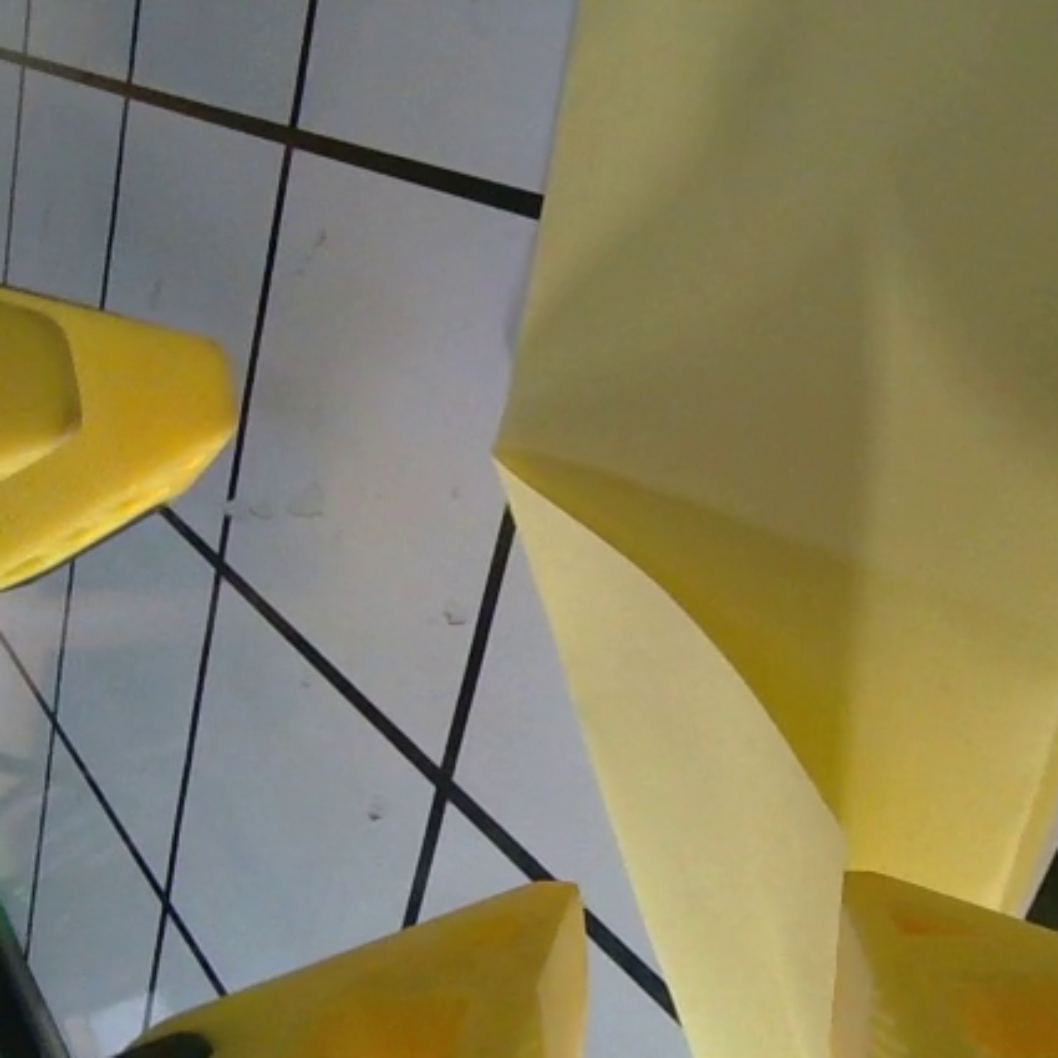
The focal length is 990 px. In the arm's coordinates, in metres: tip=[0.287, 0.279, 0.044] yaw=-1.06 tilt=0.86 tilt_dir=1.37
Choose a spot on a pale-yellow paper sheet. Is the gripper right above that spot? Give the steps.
Pale-yellow paper sheet: pixel (880, 207)
Spot straight below the gripper: (879, 860)
Error right in the picture: about 0.005 m
Error up in the picture: about 0.077 m
Picture right, in the arm's axes = (cos(yaw), sin(yaw)) = (cos(-1.06), sin(-1.06)) = (0.489, -0.872)
Picture up, in the arm's axes = (-sin(yaw), cos(yaw)) = (0.872, 0.489)
Move = error right * picture right + error up * picture up = 0.005 * (0.489, -0.872) + 0.077 * (0.872, 0.489) = (0.070, 0.033) m
Target = tip + move = (0.287, 0.279) + (0.070, 0.033) = (0.357, 0.312) m
Length of the move = sqrt(0.070^2 + 0.033^2) = 0.077 m
Lined up (within 0.02 m)? 0.077 >= 0.02, so no
